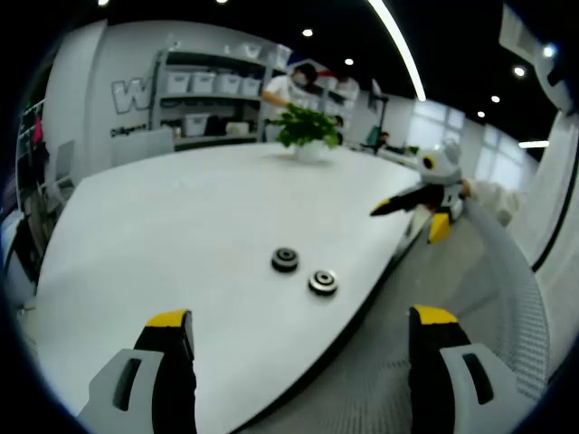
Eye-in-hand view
the spot at pixel [419, 183] range from camera: 12 inches.
Distance (the spot at pixel [305, 141], the spot at pixel [159, 268]): 32 inches.
the spot at pixel [159, 268] z-depth: 10 inches.
the spot at pixel [201, 220] vs the spot at pixel [345, 268] closest: The spot at pixel [345, 268].
deeper object, the spot at pixel [213, 302] vs the spot at pixel [305, 141]: The spot at pixel [305, 141].
